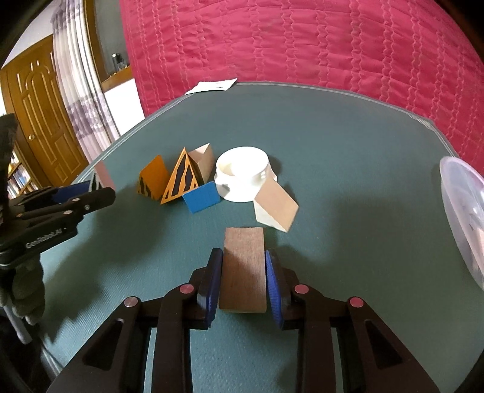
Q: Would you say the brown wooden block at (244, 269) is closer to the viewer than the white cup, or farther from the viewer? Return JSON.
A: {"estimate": "closer"}
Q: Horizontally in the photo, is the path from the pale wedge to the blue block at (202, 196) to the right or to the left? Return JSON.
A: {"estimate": "left"}
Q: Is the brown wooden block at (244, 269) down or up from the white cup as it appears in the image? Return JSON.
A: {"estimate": "down"}
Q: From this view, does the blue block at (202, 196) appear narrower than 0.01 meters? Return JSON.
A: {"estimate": false}
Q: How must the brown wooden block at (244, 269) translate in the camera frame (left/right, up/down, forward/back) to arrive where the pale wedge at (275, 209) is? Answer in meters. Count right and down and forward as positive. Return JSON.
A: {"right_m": 0.025, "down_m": -0.037, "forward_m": 0.035}
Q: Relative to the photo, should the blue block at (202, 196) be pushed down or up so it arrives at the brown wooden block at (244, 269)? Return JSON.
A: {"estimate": "down"}
